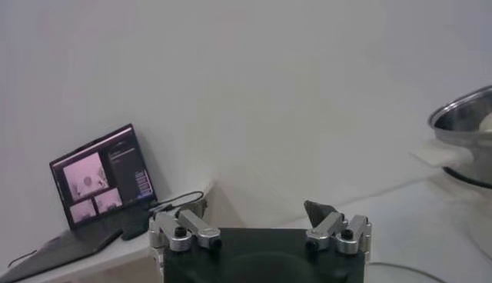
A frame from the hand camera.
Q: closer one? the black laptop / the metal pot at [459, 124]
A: metal pot
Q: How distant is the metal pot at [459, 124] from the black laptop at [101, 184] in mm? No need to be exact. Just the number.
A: 928
